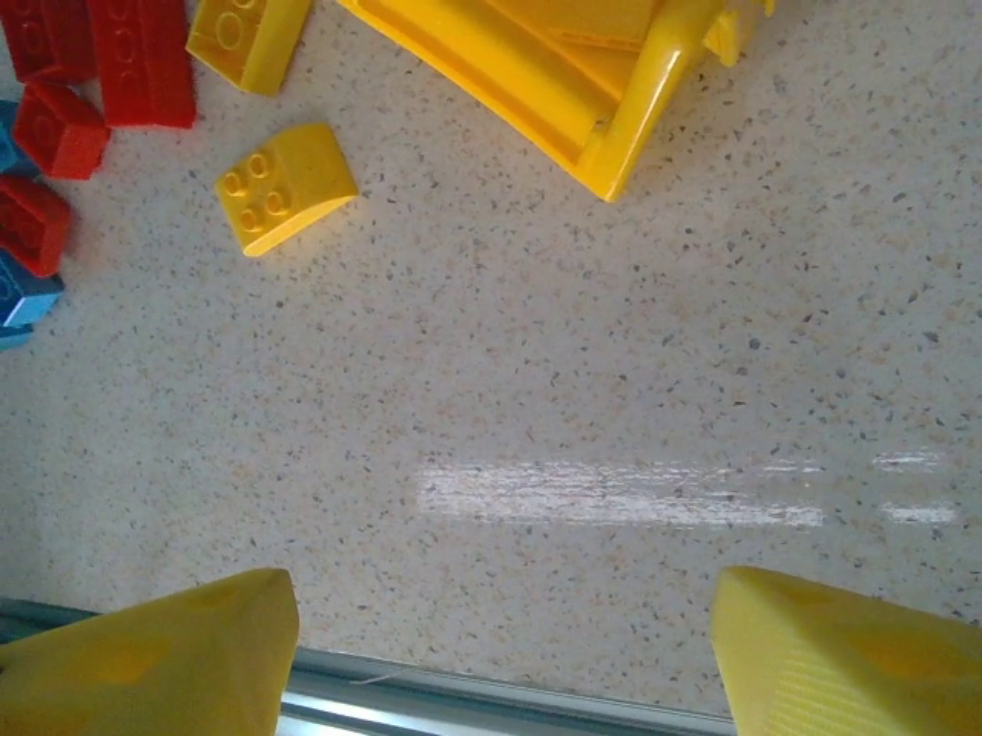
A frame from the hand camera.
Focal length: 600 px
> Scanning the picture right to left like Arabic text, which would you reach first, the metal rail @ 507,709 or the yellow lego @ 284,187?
the metal rail
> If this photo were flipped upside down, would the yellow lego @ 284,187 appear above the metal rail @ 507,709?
no
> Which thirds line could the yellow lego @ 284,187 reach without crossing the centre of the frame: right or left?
left
